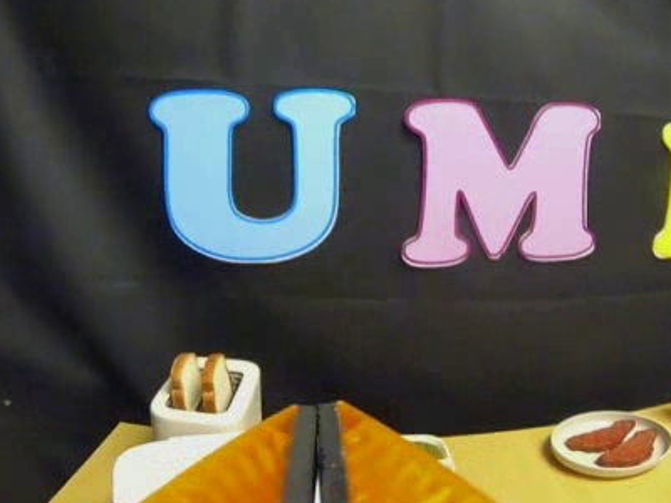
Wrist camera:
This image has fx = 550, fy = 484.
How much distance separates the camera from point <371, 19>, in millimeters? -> Roughly 793 millimeters
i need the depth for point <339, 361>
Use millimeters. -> Roughly 892 millimeters
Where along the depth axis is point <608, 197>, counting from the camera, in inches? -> Roughly 32.1 inches
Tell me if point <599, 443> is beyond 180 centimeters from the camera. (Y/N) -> N
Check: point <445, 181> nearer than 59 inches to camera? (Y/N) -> Y
